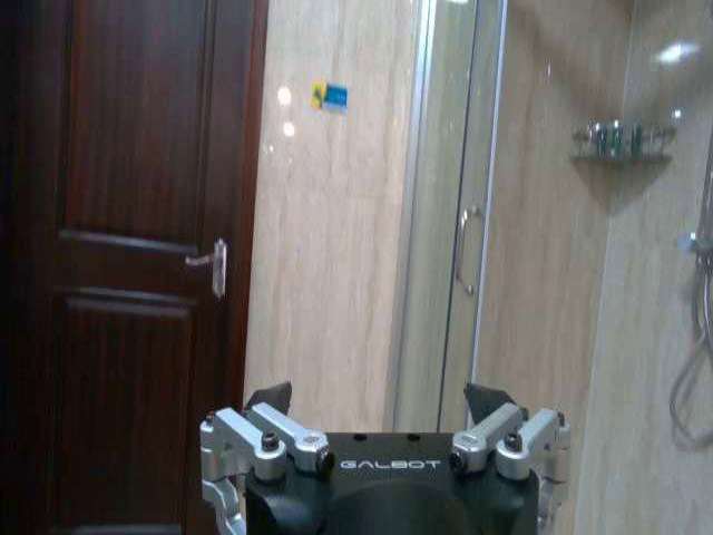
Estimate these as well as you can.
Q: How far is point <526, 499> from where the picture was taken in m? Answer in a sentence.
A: The distance from the camera to point <526, 499> comes out to 0.12 m.
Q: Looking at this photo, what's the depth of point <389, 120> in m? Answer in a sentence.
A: The depth of point <389, 120> is 1.24 m.
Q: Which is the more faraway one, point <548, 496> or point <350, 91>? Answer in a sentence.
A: Between point <350, 91> and point <548, 496>, the one that lies farther from the camera is point <350, 91>.
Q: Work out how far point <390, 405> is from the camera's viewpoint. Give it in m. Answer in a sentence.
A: Relative to the camera, point <390, 405> sits at a depth of 1.26 m.
